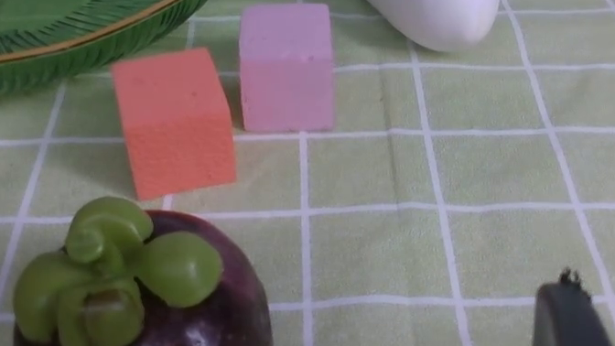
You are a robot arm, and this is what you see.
In terms of depth, which comes first from the camera: the surface at <160, 62> or the surface at <446, 89>?
the surface at <160, 62>
How far back from the lens is the surface at <281, 54>? Answer in cm. Roughly is fine.
29 cm
Between the surface at <281, 54> and the surface at <145, 135>, how far is it? Answer in cm. Roughly is fine.
6 cm
